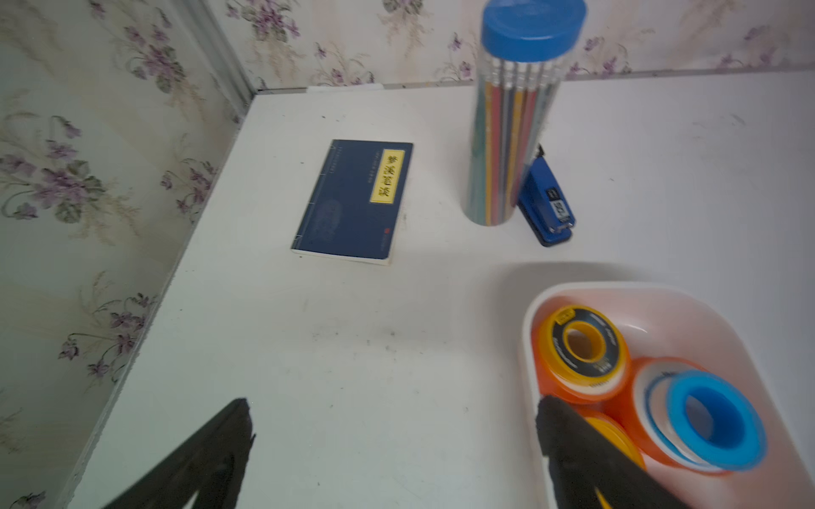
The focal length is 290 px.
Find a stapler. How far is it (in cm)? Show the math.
Location: (547, 207)
Edge pixels: (521, 210), (561, 190)
Size in pixels = sqrt((561 - 521)^2 + (210 - 190)^2) = 45 px
Real size: about 4.9 cm
Distance = focal length * real size / size in pixels = 290 * 4.9 / 45 = 31.6 cm
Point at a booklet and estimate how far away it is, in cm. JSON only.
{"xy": [353, 202], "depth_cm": 38.4}
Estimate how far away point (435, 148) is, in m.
0.424
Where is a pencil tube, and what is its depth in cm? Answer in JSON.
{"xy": [507, 131], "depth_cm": 24.3}
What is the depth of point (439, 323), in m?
0.307
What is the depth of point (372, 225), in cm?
36.3
